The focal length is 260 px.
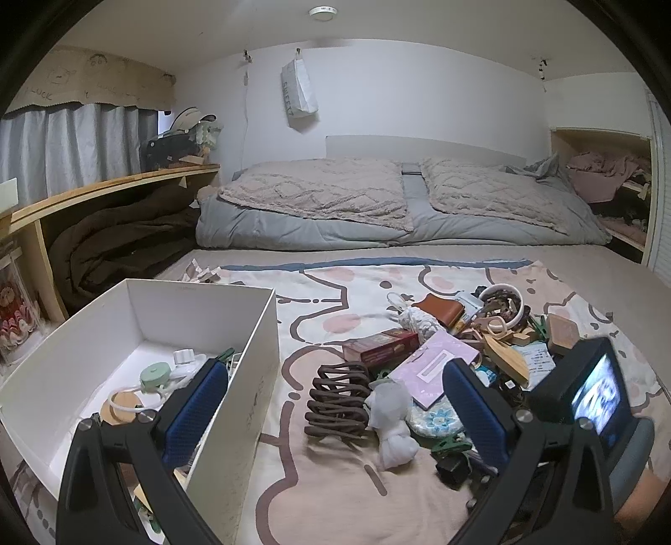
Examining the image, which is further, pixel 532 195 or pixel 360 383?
pixel 532 195

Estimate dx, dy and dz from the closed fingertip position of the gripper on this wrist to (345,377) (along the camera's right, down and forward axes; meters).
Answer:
(0.013, 0.059, 0.130)

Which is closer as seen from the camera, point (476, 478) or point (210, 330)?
point (476, 478)

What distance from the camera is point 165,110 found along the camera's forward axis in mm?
912

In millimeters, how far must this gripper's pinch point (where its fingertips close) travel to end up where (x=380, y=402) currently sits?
120

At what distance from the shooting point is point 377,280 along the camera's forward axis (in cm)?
53.2

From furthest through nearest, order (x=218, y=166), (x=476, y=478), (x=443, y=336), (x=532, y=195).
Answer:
1. (x=218, y=166)
2. (x=532, y=195)
3. (x=443, y=336)
4. (x=476, y=478)

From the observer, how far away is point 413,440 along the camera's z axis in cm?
19.7

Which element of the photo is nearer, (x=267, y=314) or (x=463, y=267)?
(x=267, y=314)

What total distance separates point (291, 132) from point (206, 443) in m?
1.277

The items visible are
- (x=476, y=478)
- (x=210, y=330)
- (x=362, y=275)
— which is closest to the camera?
(x=476, y=478)

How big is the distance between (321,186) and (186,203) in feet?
1.599

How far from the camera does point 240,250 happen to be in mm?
827

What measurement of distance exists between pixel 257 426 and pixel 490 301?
14.82 inches

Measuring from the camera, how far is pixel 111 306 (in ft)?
0.904

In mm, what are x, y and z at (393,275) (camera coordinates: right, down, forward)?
(130, -26, 543)

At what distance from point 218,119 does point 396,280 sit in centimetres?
122.5

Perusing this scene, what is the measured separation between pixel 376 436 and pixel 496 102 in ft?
5.238

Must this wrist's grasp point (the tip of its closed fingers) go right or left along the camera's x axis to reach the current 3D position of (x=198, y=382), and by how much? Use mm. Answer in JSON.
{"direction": "left", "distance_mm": 52}

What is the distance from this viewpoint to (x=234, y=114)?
1.016m

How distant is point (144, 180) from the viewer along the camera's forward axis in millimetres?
614

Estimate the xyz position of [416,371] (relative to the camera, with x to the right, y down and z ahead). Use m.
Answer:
(0.094, 0.095, 0.271)

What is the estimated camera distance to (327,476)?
0.190 metres

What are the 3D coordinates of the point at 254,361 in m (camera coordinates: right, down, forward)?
(-0.071, 0.067, 0.220)

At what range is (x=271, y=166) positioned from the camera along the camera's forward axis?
3.149 feet

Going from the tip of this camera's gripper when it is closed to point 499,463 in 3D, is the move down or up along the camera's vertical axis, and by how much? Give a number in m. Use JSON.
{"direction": "down", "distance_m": 0.021}

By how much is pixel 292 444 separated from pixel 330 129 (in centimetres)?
124.1
